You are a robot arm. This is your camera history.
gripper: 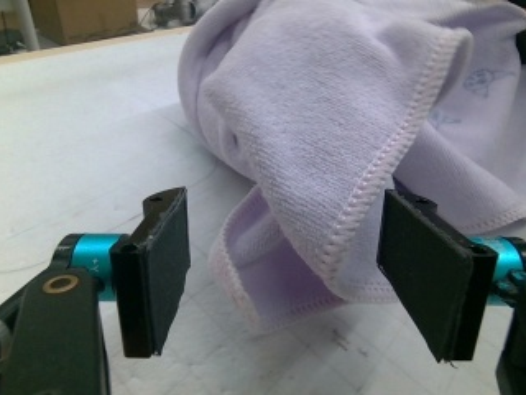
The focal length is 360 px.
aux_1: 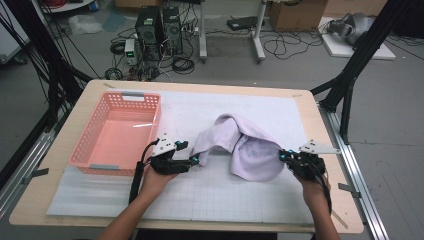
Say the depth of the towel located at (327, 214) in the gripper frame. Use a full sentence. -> By my estimate, the towel located at (327, 214) in the gripper frame is 0.092m from the camera.
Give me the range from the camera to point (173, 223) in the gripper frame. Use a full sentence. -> The distance from the camera to point (173, 223) in the gripper frame comes out to 0.084m.
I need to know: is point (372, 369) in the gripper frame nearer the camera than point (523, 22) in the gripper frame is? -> Yes.
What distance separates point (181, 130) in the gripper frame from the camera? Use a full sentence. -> Point (181, 130) in the gripper frame has a depth from the camera of 0.248m.
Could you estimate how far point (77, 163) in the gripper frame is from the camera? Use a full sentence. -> The distance from the camera to point (77, 163) in the gripper frame is 0.205m.
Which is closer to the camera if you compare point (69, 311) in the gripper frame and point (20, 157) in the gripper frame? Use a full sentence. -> Comparing how far point (69, 311) in the gripper frame and point (20, 157) in the gripper frame are from the camera, the nearer is point (69, 311) in the gripper frame.
